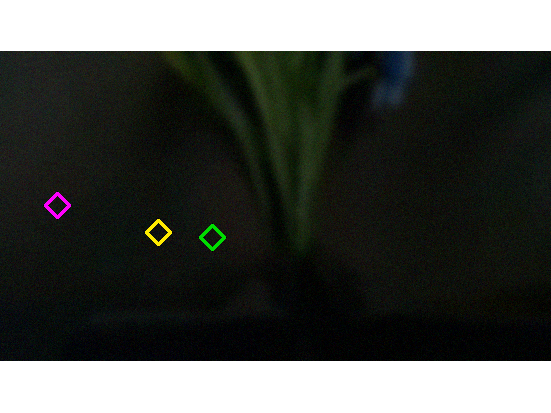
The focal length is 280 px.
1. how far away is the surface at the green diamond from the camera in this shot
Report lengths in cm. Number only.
10.7
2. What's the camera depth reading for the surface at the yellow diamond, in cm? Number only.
10.5
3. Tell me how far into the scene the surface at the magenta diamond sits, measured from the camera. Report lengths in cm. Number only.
10.3
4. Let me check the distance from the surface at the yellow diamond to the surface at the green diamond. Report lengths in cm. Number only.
2.0
